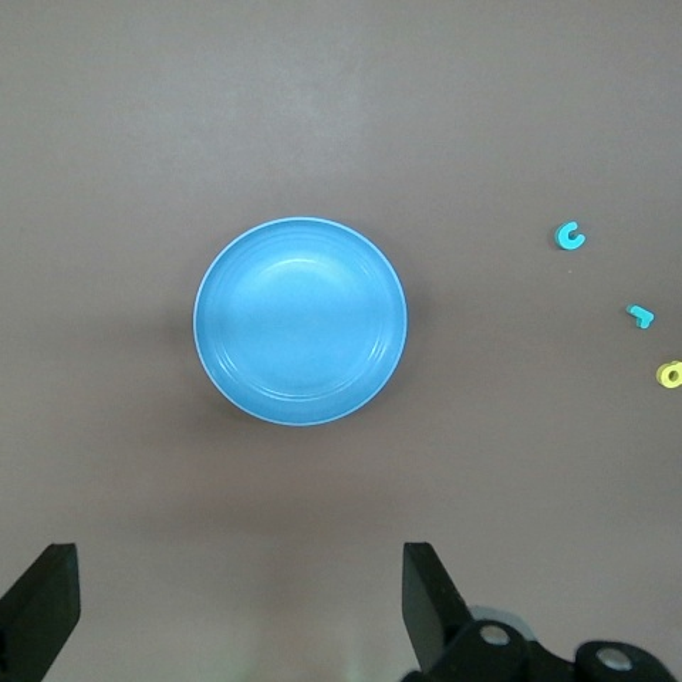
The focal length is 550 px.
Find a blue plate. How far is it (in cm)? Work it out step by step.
Position in the image: (299, 309)
Edges: (193, 321), (405, 321)
Size in the image = 405 - 193 = 212 px
Physical size ≈ 19.6 cm
Distance from the camera = focal length * physical size / size in the image = 550 * 19.6 / 212 = 50.8 cm
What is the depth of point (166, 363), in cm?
54.4
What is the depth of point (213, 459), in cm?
57.0
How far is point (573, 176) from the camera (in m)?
0.502
